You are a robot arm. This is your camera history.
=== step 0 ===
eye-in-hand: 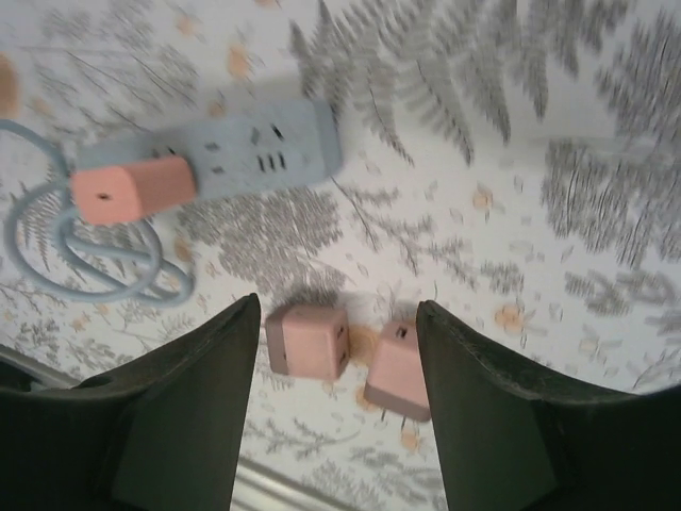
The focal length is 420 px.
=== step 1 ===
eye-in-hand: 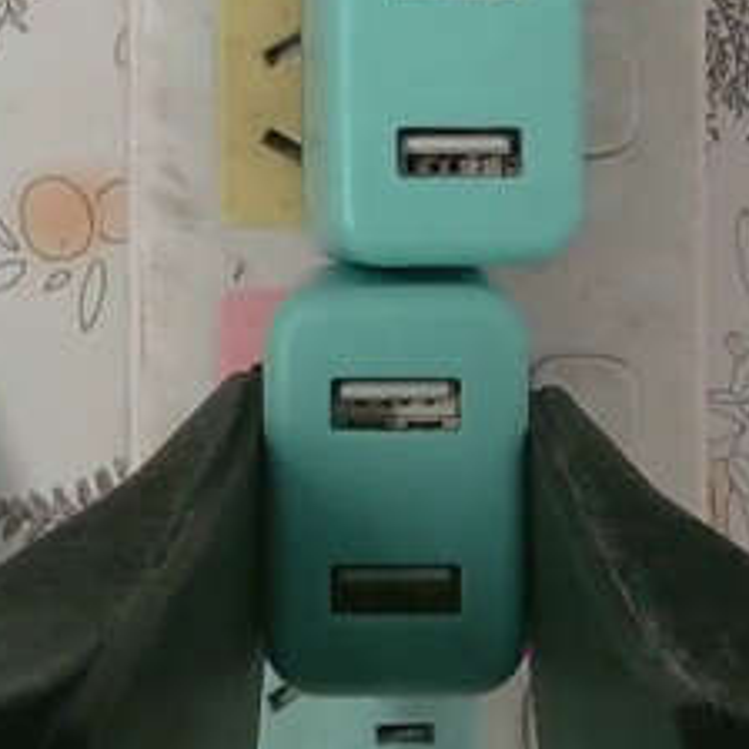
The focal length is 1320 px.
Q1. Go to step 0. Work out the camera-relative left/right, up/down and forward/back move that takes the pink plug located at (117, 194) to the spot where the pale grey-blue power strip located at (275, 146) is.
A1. Right: 74 millimeters, up: 27 millimeters, forward: 14 millimeters.

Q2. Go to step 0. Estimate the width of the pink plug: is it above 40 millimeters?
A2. No.

